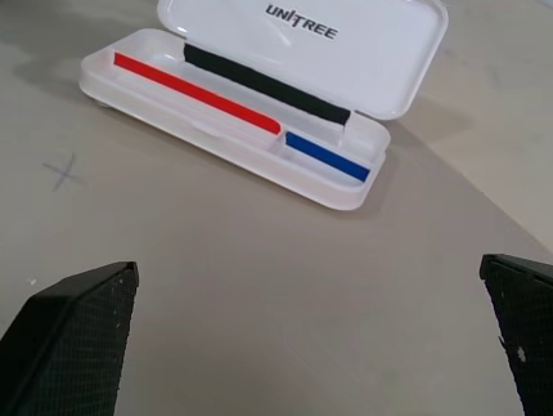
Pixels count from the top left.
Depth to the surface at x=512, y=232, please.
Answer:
Close to 0.329m.
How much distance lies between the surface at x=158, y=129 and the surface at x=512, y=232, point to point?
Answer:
That's roughly 0.235m.
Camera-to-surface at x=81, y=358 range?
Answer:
0.072m.
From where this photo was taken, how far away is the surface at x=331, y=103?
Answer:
It's 0.330m away.
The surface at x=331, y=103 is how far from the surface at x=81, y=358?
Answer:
approx 0.280m
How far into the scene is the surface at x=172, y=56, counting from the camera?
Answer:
0.352m or so.
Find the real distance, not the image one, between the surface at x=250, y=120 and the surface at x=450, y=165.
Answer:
approx 0.157m
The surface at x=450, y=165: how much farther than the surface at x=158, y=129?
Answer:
The surface at x=450, y=165 is farther by 0.057m.
